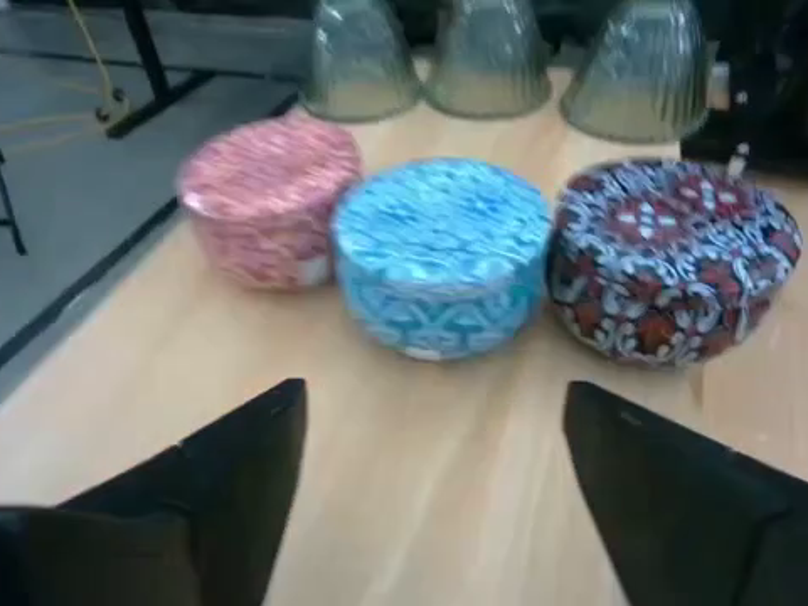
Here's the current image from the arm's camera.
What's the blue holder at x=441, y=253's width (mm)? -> 58
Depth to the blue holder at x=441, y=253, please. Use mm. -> 148
